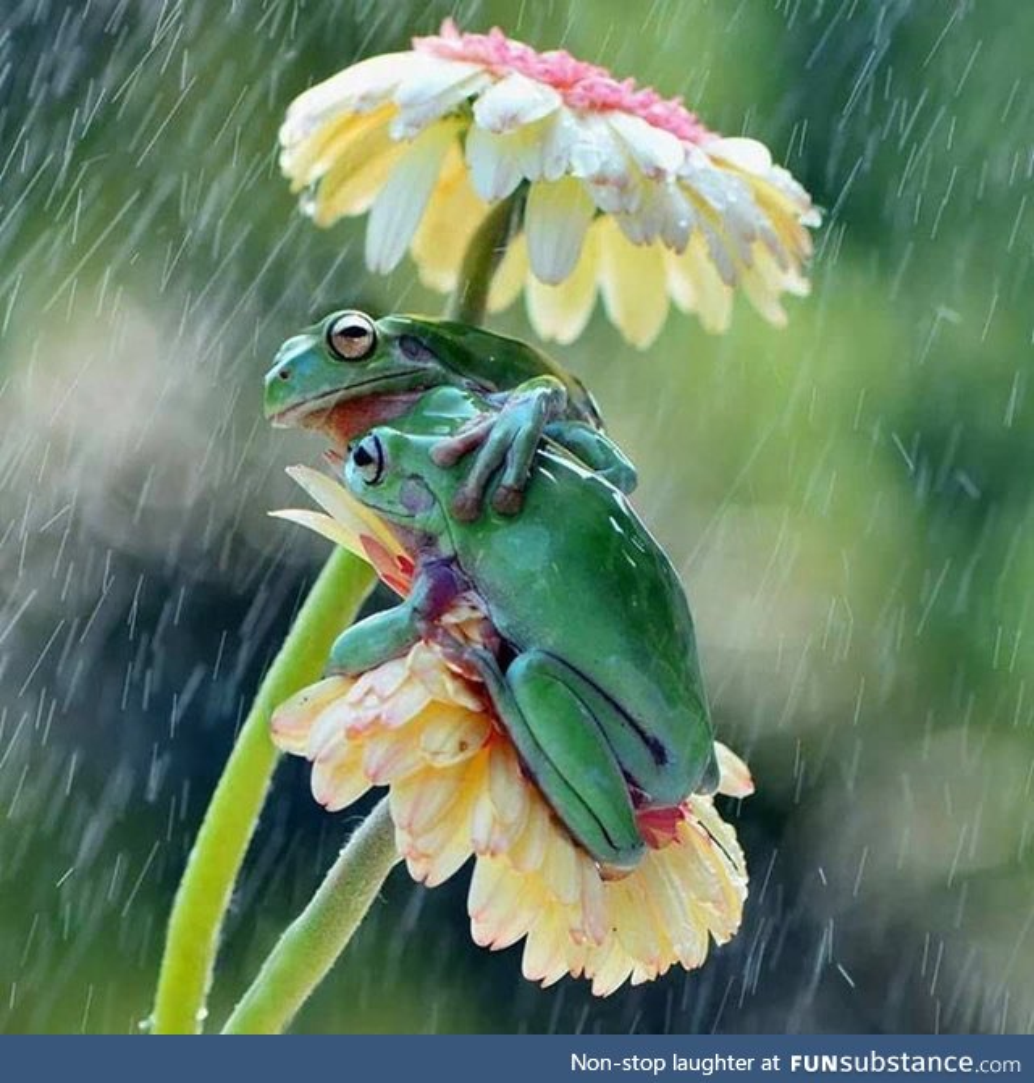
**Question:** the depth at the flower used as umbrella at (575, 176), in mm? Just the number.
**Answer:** 497

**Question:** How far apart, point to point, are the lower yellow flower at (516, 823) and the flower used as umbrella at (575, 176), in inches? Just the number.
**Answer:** 4.7

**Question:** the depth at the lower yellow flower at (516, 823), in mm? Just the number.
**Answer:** 438

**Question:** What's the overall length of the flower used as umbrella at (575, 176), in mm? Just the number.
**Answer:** 94

